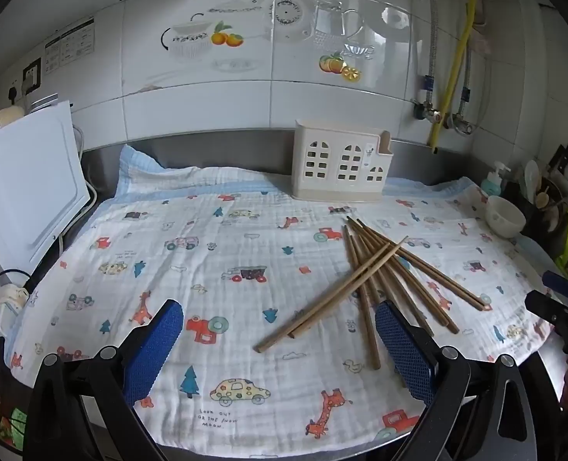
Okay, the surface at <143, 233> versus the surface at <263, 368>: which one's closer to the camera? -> The surface at <263, 368>.
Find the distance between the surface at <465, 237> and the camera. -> About 388 millimetres.
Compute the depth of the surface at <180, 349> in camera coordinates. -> About 196 millimetres.
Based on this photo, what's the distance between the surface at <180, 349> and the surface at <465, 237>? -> About 523 millimetres.
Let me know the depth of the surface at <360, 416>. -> About 151 millimetres.
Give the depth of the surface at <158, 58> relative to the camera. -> About 345 millimetres.
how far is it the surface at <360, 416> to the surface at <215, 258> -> About 254 millimetres.
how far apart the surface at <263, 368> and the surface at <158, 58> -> About 558 millimetres.
